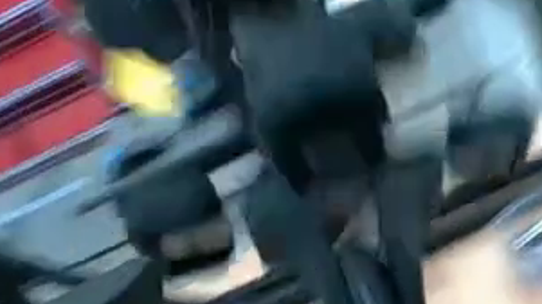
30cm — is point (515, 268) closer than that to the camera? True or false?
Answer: False.
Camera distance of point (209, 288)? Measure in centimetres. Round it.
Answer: Approximately 84cm.
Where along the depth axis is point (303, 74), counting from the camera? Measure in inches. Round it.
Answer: Approximately 9in.
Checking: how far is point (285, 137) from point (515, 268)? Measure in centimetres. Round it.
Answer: Approximately 48cm.
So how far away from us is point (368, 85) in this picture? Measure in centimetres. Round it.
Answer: Approximately 24cm.
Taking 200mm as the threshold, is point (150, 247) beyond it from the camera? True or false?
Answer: True.
